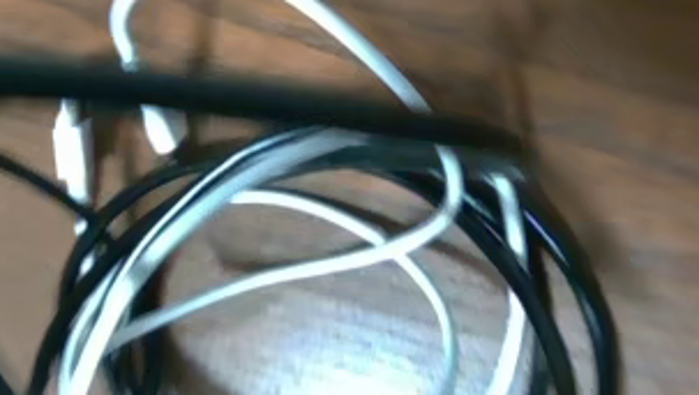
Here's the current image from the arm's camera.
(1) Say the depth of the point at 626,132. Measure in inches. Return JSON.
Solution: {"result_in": 6.5}
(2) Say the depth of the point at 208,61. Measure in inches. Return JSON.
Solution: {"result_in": 7.7}
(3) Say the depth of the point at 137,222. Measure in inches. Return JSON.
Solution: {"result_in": 7.7}
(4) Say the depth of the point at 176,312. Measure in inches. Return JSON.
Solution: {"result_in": 7.8}
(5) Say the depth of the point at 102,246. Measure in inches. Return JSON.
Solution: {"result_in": 8.0}
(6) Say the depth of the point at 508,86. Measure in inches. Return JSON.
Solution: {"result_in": 6.8}
